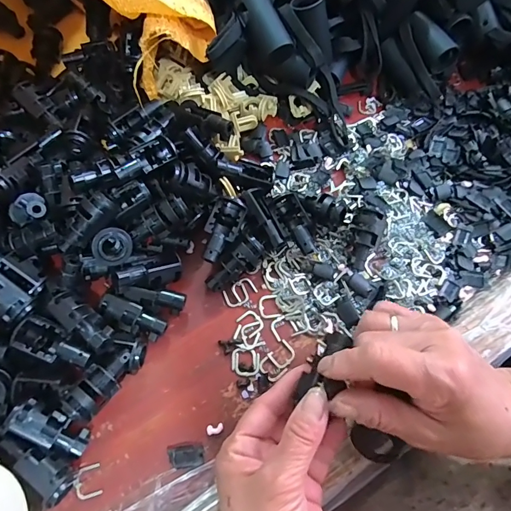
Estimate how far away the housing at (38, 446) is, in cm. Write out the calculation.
Edges: (4, 430), (75, 475)
Actual span ≈ 5.5 cm
Apparent span = √((75 − 4)² + (475 − 430)²) = 84 px
Focal length ≈ 390 px
Distance = focal length × actual span / apparent span = 390 × 5.5 / 84 = 25.5 cm
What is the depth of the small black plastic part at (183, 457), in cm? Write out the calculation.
Edges: (167, 455), (204, 455)
Actual span ≈ 2.6 cm
Apparent span = 204 − 167 = 37 px
Distance = focal length × actual span / apparent span = 390 × 2.6 / 37 = 27.4 cm
